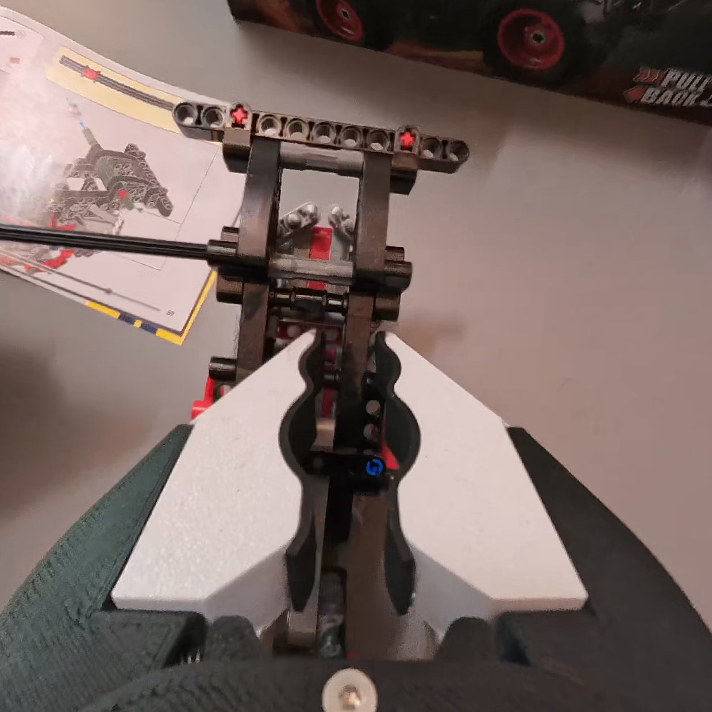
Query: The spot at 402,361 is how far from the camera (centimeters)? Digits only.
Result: 11.5
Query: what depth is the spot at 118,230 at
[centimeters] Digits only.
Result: 24.3
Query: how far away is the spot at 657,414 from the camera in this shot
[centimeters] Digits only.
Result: 20.9
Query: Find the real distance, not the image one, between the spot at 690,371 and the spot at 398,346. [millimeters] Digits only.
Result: 167
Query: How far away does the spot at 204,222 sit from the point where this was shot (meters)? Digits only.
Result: 0.243
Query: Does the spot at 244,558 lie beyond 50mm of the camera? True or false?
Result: true
